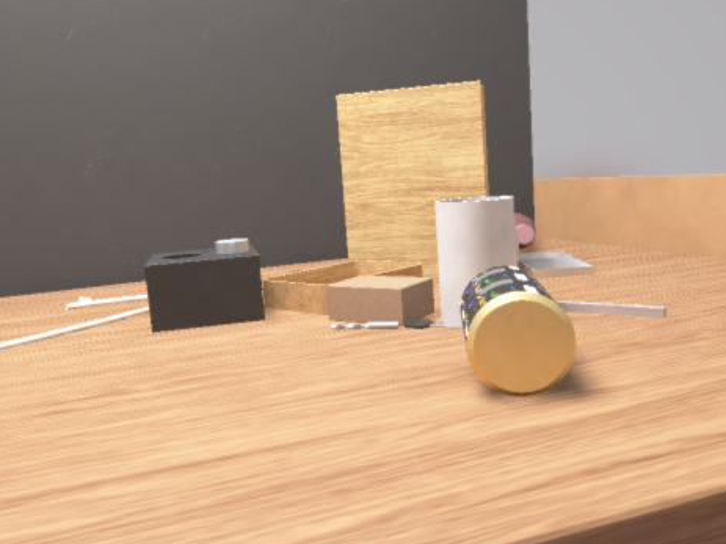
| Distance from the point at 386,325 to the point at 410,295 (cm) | 4.0 |
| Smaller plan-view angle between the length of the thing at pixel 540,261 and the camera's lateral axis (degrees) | 88 |
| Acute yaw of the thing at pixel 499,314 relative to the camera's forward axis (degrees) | 6 |
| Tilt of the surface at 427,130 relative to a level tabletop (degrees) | 90 |
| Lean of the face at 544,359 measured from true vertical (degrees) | 0 |
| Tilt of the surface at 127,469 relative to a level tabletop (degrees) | 0 |
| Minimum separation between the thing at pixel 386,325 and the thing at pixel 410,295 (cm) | 0.7 |
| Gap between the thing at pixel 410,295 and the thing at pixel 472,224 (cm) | 2.0 |
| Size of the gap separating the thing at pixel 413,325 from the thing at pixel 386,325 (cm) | 0.5 |
